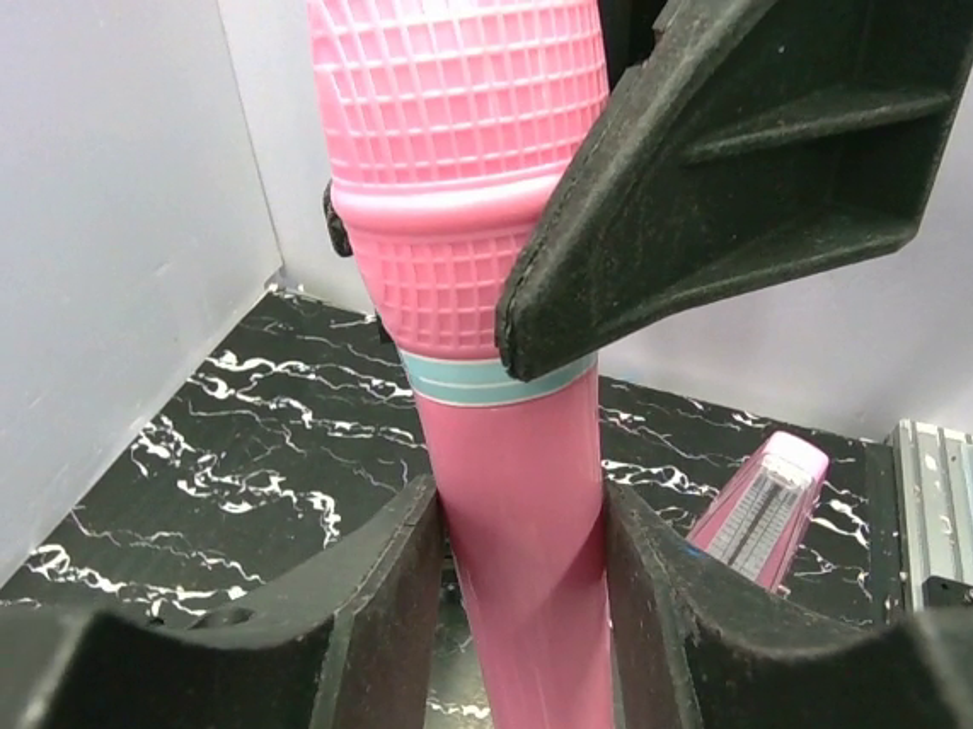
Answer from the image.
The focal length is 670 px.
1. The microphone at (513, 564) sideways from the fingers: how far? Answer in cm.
left 0.2
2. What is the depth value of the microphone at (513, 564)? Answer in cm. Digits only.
13.3
